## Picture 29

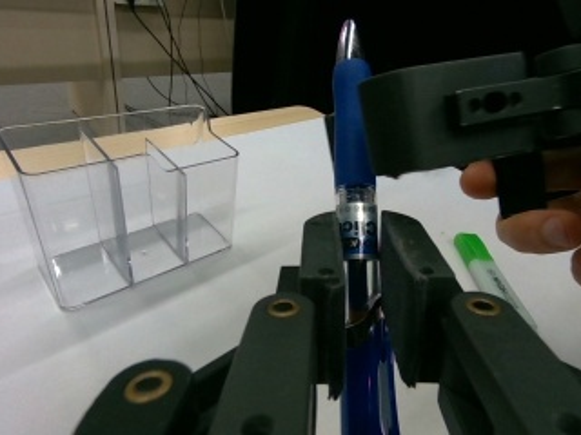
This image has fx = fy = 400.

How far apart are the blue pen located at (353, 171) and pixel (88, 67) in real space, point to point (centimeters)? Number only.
178.7
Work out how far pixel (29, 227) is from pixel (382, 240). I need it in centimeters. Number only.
22.6
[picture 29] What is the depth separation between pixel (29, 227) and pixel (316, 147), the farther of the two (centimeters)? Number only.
28.0
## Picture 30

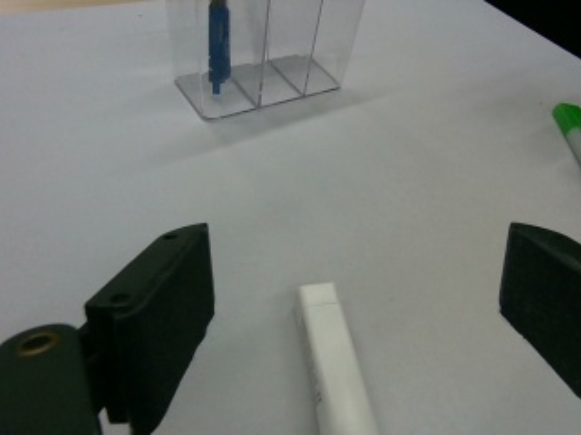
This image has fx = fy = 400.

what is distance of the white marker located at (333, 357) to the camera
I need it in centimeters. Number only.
16.9
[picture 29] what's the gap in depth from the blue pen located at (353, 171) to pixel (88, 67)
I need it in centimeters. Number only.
149.9
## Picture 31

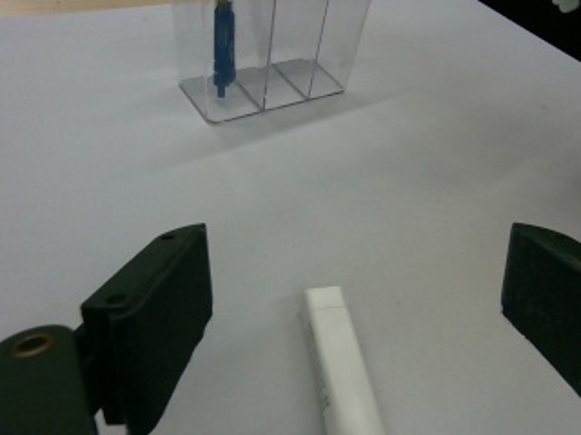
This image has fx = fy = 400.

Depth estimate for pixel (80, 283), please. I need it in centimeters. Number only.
19.9
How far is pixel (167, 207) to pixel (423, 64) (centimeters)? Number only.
30.3
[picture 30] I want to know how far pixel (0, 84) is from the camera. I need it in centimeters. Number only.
28.2
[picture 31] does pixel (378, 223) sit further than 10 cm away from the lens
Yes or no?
Yes.
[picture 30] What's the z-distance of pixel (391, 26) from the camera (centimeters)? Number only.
43.5
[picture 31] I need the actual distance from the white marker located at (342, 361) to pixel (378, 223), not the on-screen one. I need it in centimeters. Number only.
10.5
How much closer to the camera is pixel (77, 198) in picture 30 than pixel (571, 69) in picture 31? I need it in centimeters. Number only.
21.5
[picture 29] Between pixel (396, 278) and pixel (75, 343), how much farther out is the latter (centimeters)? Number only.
16.9
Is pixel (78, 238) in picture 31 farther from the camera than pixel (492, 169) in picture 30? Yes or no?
No.
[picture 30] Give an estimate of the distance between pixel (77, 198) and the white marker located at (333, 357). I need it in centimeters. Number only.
16.7
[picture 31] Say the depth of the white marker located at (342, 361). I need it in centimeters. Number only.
16.7
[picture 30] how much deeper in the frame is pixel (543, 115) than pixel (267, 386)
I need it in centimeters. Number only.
18.4
